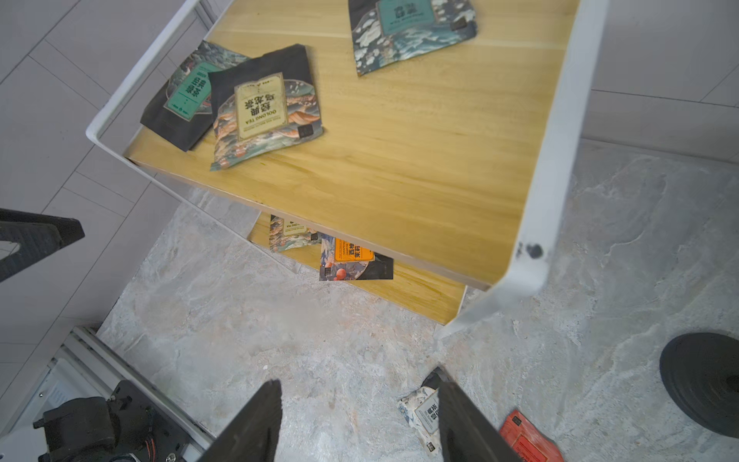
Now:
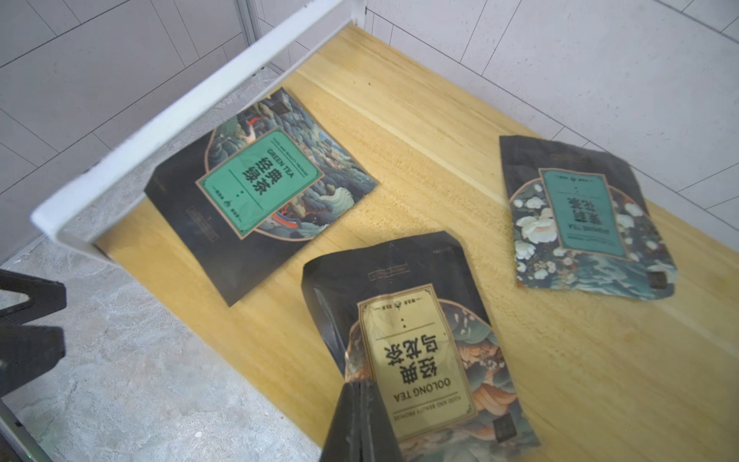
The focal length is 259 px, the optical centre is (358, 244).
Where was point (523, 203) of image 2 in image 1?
[361, 28]
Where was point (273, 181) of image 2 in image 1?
[201, 87]
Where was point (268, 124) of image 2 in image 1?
[196, 61]
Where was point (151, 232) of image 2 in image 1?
[147, 140]
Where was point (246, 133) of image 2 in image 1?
[185, 71]
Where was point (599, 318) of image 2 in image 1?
[420, 70]
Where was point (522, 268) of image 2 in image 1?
[359, 64]
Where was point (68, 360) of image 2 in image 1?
[171, 337]
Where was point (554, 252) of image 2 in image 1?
[378, 42]
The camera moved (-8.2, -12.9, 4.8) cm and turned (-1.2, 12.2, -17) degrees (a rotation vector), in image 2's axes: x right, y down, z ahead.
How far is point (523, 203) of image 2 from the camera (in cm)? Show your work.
Same point in image 1: (361, 28)
Lens distortion: small, but non-square pixels can throw off triangulation
Depth by eye ≈ 13.8 cm
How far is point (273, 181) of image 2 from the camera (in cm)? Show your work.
Same point in image 1: (201, 87)
Lens distortion: small, but non-square pixels can throw off triangulation
Depth by eye ≈ 12.9 cm
